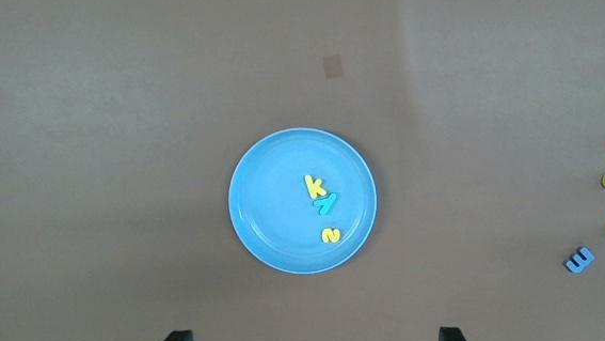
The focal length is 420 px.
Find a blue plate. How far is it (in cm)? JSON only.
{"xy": [281, 222], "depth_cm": 57.7}
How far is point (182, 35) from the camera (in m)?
0.550
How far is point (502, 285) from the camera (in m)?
0.594
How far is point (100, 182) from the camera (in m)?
0.573
